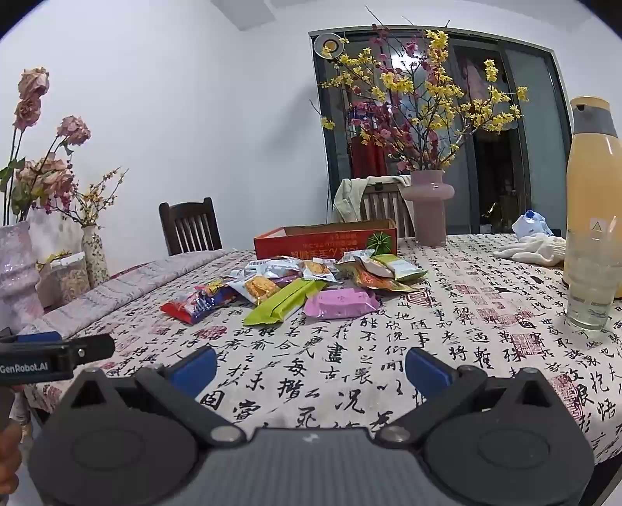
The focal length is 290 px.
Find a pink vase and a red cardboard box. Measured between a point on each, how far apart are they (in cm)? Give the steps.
Pink vase: at (428, 192), depth: about 64.7 cm
Red cardboard box: at (322, 241), depth: about 61.2 cm
Difference in the image plane: about 29.5 cm
Depth difference = 64.7 - 61.2 = 3.5 cm
Distance = sqrt(difference in the image plane^2 + depth difference^2) = sqrt(29.5^2 + 3.5^2) = 29.7 cm
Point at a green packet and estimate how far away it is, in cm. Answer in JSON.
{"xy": [275, 310], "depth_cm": 35.5}
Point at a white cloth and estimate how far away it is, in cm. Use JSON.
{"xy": [545, 250], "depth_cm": 42.5}
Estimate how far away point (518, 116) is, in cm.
47.0
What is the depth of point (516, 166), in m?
2.255
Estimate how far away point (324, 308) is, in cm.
34.6
